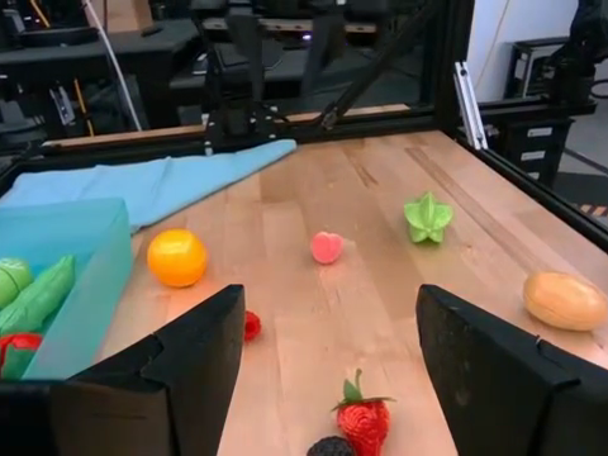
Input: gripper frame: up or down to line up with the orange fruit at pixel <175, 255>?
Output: Shift down.
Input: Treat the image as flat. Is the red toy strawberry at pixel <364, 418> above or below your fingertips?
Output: In the image, the red toy strawberry at pixel <364, 418> is below the fingertips.
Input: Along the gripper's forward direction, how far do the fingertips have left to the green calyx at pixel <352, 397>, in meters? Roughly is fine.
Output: That'd be 0.11 m.
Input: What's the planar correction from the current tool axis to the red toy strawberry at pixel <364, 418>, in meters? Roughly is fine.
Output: Shift 0.03 m right and 0.13 m down.
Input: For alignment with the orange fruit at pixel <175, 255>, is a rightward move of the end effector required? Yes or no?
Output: No.
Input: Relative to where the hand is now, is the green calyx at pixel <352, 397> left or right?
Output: I'd say right.
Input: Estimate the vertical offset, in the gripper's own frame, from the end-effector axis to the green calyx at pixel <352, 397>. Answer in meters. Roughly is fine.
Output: It's 0.13 m down in the gripper's frame.
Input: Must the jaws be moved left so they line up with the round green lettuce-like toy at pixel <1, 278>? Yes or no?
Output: Yes.
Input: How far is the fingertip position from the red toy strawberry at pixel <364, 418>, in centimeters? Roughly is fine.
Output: 16 cm in a straight line.
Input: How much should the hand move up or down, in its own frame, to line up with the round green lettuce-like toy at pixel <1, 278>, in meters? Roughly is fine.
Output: Go 0.11 m down.
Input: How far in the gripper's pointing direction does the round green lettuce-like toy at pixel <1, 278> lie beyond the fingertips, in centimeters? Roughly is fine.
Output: Still 23 cm.
